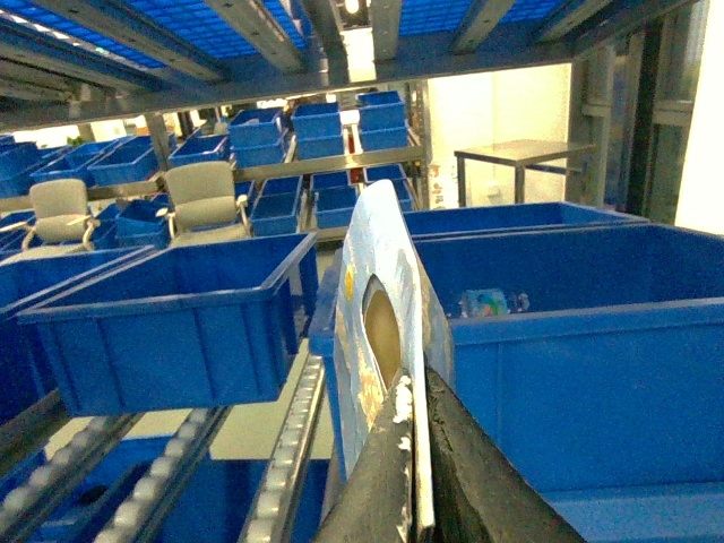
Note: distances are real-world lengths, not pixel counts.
1. Can you estimate how far the spot at pixel column 263, row 334 is from the spot at pixel column 617, row 395?
42.5 centimetres
2. The spot at pixel column 101, row 427 and the spot at pixel column 27, row 458: distance?
13.6 centimetres
3. Please tell me the depth of the spot at pixel column 170, row 29 as seen from the camera.
65.3 centimetres
4. Is the distance from the camera to the spot at pixel column 247, row 268 smaller than the distance from the camera to the spot at pixel column 101, row 427? True or false?
False
5. What is the distance between the camera and the spot at pixel column 263, row 334?
60.9 centimetres
6. Give me the depth of the spot at pixel column 27, row 458.
65.6 centimetres
